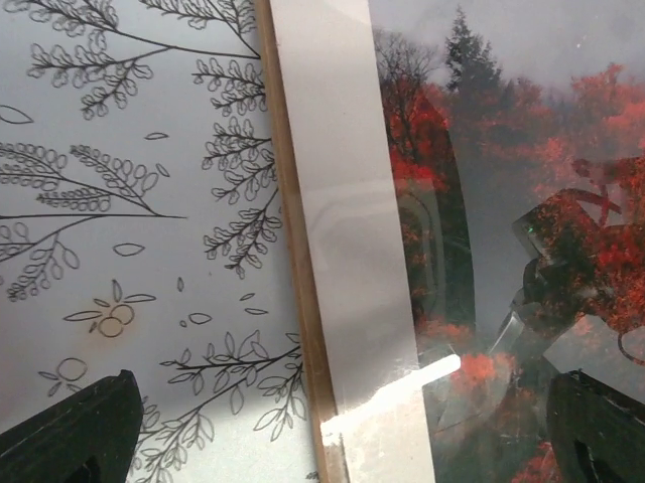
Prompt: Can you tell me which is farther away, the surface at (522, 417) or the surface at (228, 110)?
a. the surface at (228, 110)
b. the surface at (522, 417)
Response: b.

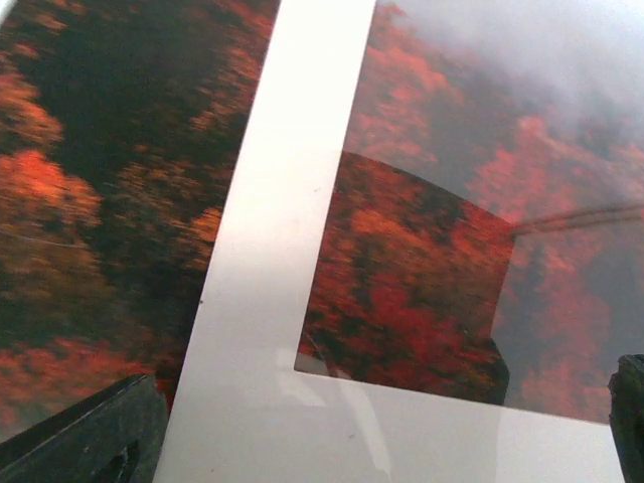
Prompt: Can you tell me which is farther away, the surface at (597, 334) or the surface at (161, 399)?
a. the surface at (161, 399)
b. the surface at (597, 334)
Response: b.

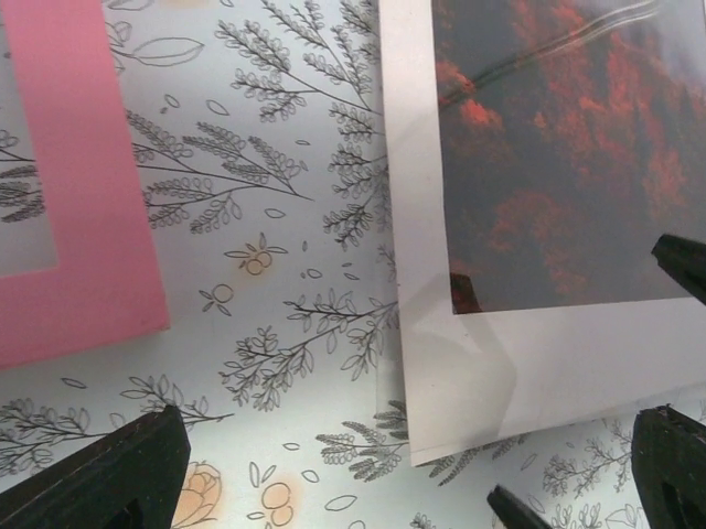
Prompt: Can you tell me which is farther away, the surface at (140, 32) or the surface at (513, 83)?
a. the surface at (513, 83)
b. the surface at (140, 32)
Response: a.

